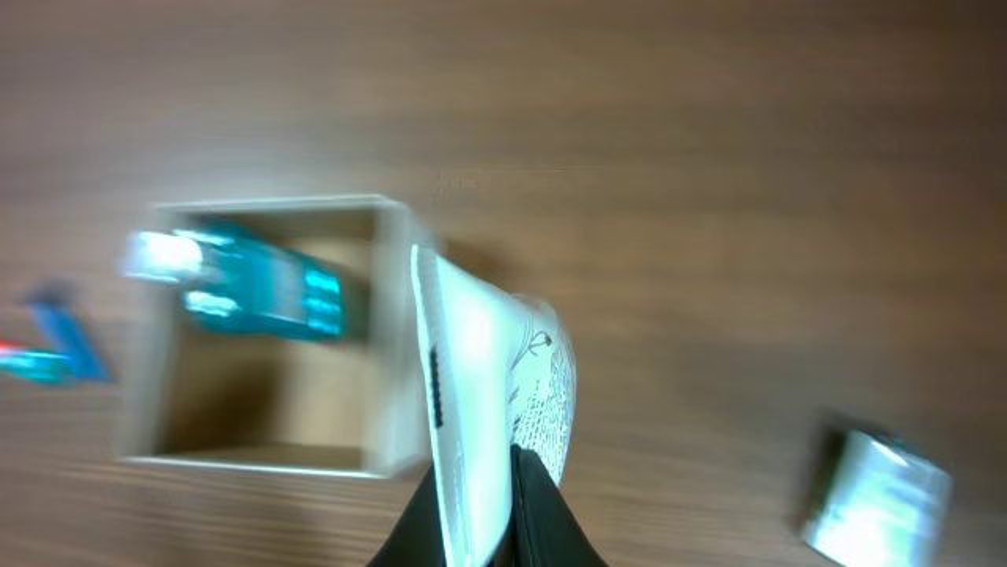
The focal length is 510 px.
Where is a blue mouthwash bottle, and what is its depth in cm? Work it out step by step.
Location: (260, 290)
Edges: (232, 332), (241, 228)
Apparent size = √((241 − 232)² + (332 − 228)²) = 104 px
True size ≈ 7.3 cm
Depth = focal length × true size ÷ apparent size = 510 × 7.3 ÷ 104 = 35.8 cm
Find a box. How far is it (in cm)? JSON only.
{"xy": [274, 403], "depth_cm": 45.0}
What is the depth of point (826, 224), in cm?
40.0
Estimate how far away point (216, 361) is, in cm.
43.4
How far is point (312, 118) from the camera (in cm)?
49.7
